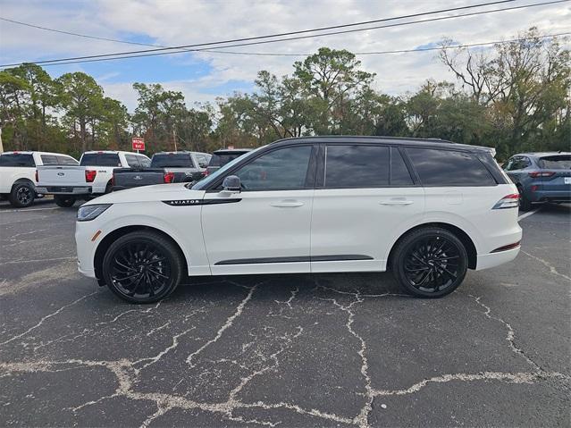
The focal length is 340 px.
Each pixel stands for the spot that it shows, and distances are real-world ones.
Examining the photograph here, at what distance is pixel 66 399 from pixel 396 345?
96.7 inches

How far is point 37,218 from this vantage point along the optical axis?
29.8 ft

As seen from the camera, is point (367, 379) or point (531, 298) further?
point (531, 298)

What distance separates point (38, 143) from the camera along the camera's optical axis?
38.4 meters

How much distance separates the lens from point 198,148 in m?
50.4

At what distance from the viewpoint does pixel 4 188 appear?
35.3 feet

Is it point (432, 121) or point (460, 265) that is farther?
point (432, 121)

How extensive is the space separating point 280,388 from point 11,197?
12329mm

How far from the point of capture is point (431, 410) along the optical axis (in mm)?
2165

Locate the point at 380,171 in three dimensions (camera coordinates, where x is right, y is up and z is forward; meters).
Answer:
(1.02, 0.46, 3.72)

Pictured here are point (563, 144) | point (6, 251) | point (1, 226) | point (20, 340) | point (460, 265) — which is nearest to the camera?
point (20, 340)

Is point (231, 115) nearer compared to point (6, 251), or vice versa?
point (6, 251)

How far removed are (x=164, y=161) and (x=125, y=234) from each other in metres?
8.20

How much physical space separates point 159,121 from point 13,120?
57.3ft

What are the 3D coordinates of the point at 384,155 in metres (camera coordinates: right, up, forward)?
(1.09, 0.64, 3.77)

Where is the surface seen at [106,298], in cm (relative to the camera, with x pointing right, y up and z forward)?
(-200, -95, 385)

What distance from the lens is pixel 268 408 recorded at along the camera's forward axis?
219cm

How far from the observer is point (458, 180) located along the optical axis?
12.3 ft

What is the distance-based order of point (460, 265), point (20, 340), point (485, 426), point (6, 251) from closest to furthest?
1. point (485, 426)
2. point (20, 340)
3. point (460, 265)
4. point (6, 251)

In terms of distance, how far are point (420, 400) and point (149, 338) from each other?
2214mm

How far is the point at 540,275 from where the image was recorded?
447 centimetres

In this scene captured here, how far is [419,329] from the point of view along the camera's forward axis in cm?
313

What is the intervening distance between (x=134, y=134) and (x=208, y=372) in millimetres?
55536
